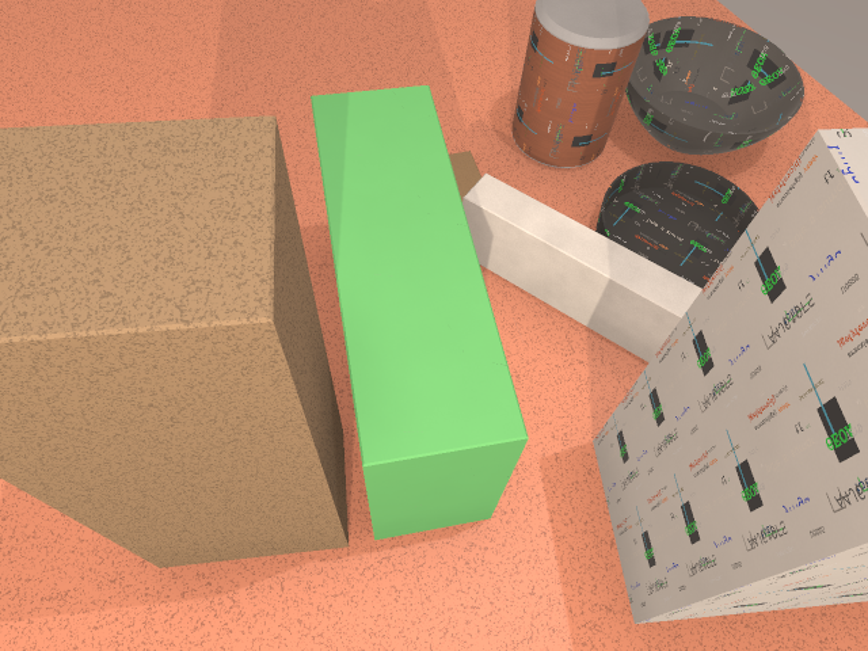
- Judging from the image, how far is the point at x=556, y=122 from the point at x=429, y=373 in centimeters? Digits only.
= 26.6
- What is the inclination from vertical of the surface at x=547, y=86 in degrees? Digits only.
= 0
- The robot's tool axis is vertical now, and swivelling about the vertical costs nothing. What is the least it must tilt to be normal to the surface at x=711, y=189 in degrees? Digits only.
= 85
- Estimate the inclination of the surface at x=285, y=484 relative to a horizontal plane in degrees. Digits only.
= 90
